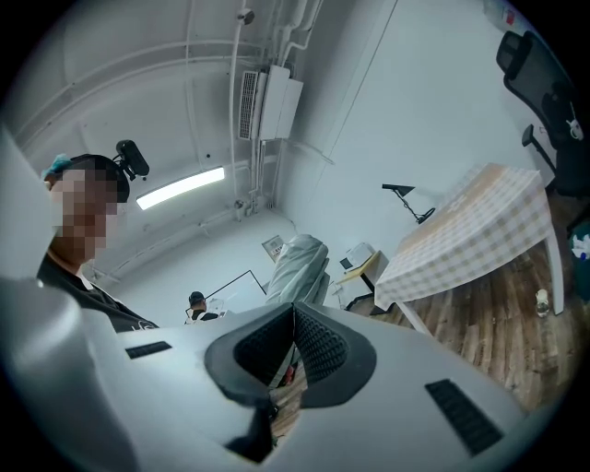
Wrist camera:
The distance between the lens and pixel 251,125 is 1.18 m.
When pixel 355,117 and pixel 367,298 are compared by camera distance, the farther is pixel 367,298.
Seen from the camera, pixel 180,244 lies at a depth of 2.13 m.
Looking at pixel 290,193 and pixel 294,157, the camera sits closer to pixel 294,157.
